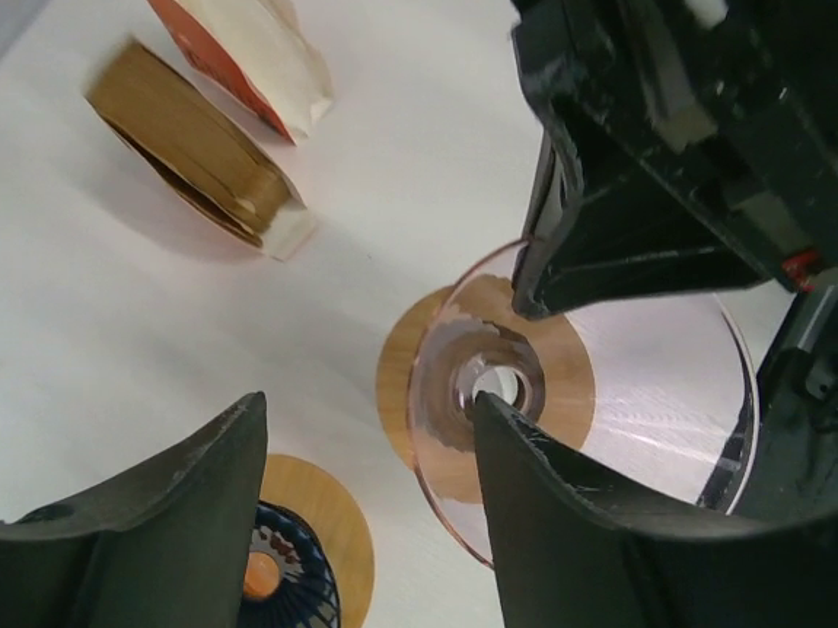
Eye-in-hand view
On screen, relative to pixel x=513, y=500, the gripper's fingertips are higher.
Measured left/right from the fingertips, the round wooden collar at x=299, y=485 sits 0.039 meters left.
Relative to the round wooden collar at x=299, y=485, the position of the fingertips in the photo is higher.
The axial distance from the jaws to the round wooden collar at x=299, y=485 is 0.051 meters.
